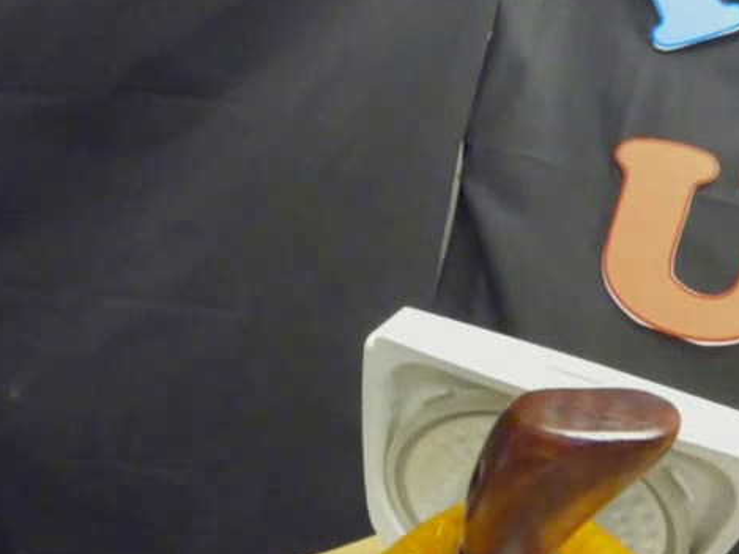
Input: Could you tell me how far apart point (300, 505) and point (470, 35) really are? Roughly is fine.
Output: 1.16 metres
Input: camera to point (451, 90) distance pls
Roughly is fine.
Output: 0.91 metres
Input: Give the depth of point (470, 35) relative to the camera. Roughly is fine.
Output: 0.90 metres
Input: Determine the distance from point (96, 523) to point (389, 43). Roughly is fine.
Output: 1.16 metres
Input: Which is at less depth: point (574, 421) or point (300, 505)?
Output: point (574, 421)
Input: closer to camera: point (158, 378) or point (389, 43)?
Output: point (389, 43)
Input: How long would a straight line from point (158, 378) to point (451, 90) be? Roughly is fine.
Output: 0.84 metres
